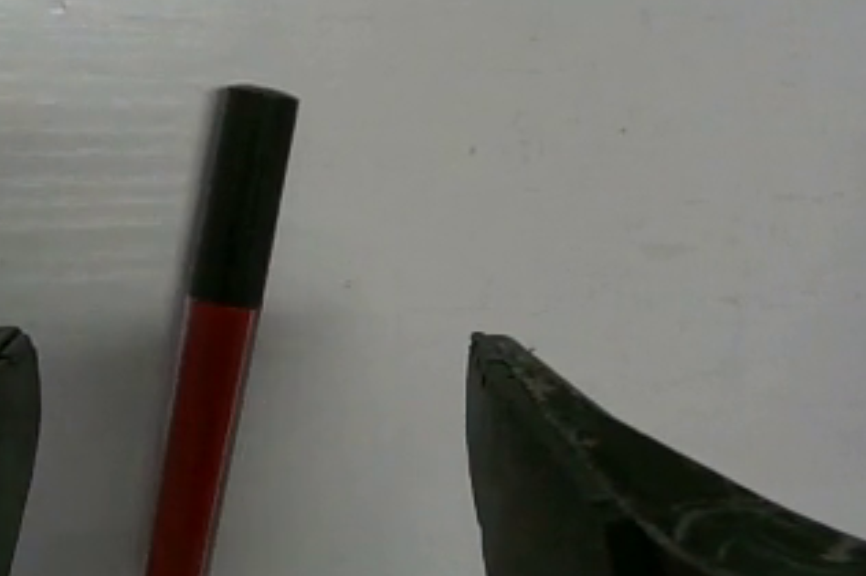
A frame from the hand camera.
**How long do you think the black cap is, in m? No need to be exact.**
Best guess, 0.04 m.

**What's the distance to the black cap from the camera position, in m? No need to be exact.**
It's about 0.19 m away.

